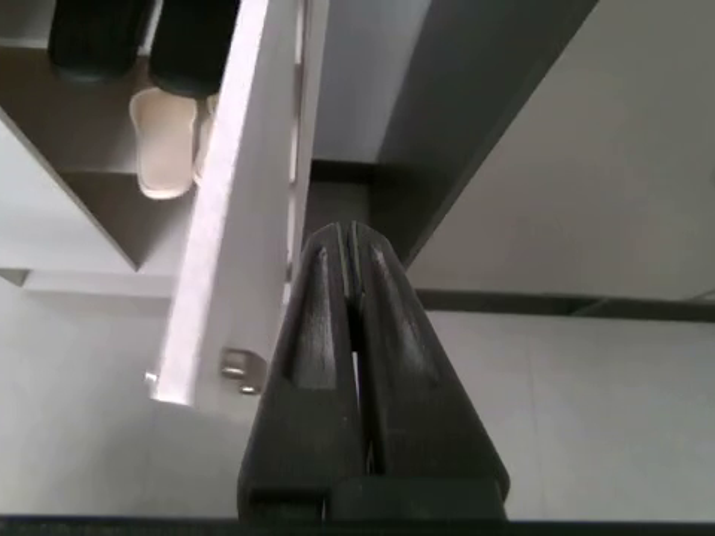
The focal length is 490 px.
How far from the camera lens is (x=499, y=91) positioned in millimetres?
453

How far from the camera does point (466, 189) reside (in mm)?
556

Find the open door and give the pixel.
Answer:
[234,209]

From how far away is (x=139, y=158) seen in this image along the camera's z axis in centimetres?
62.9

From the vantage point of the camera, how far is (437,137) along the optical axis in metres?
0.640

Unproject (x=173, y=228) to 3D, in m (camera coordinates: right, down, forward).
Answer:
(-0.329, -0.071, 0.840)

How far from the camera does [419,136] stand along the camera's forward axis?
0.724 m

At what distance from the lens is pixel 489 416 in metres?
0.965

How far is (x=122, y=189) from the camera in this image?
85.0cm

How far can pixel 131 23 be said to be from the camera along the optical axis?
0.447 meters
